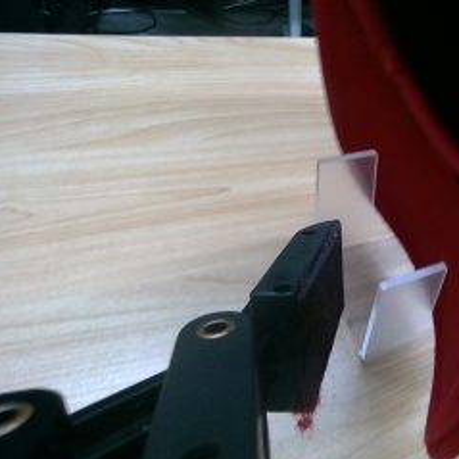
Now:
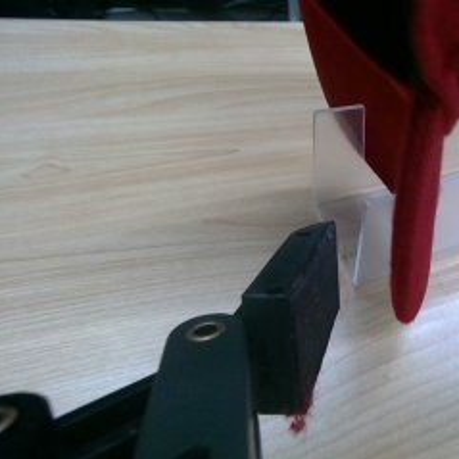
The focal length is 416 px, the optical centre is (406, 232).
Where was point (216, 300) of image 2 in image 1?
hidden
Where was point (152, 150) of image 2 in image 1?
[131, 190]
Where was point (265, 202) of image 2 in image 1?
[260, 253]
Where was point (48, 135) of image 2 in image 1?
[11, 171]
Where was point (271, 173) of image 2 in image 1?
[267, 217]
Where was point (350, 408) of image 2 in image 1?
out of view
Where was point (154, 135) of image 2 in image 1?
[135, 171]
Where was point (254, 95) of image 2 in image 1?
[250, 122]
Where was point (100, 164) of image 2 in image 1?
[70, 207]
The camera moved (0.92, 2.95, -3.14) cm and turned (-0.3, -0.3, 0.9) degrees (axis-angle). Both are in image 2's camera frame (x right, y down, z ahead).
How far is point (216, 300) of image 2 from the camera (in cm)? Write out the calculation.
In image 1: hidden, so can't triangulate
Depth by eye: about 20.5 cm
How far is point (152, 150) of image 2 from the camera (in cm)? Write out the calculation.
In image 1: (131, 190)
Lens distortion: small
With the camera's turn undone = (131, 190) rotated by (0.3, 0.3, -0.9) degrees = (133, 192)
Shift in y = 192 - 150 = 42 px
Pixels from centre = 192 - 232 = -40 px
Depth = (focal length * move down - pixels from centre * move ahead) / shift = (416 * 2.95 - (-40) * (-3.14)) / 42 = (1227.2 - 125.6) / 42 = 1101.6 / 42 = 26.2 cm
